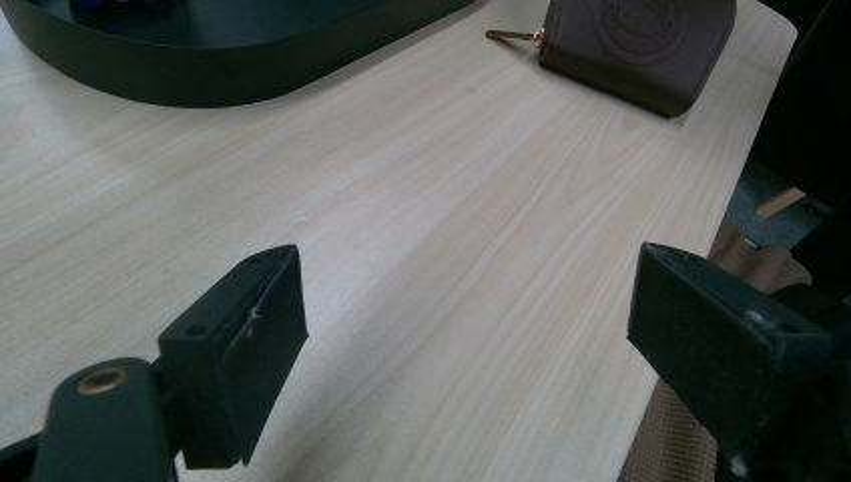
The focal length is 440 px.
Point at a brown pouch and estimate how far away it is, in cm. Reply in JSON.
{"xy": [639, 47], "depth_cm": 26.5}
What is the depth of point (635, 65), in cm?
26.4
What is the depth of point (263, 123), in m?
0.190
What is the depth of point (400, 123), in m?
0.213
